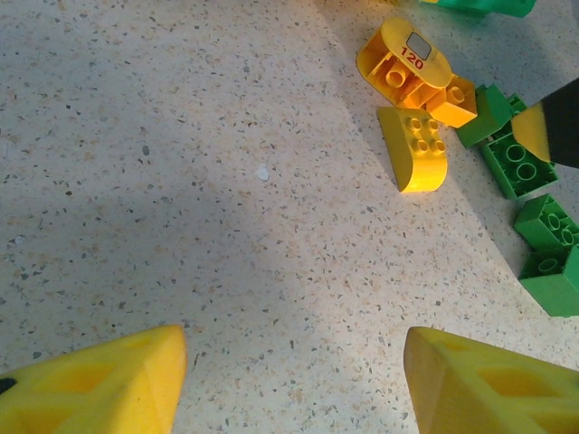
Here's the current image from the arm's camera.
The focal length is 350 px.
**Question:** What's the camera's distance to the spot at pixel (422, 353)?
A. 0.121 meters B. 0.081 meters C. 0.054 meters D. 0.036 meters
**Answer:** B

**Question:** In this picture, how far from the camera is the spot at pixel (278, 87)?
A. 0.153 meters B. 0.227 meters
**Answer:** B

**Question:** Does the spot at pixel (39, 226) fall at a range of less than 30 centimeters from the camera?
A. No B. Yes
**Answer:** B

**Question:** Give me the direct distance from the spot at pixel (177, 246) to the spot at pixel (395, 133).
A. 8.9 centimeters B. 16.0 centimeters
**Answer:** B

